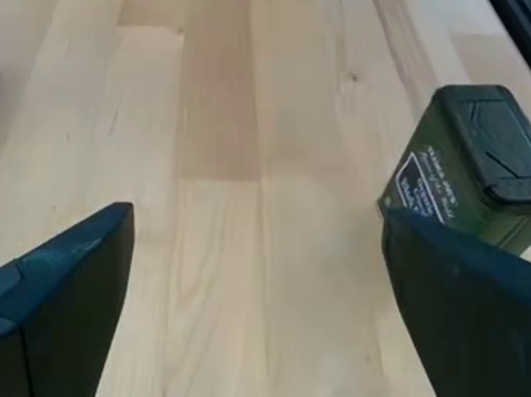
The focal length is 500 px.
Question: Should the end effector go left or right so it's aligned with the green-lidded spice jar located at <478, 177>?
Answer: right

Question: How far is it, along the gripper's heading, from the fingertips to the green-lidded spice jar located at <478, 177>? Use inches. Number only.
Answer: 2.5

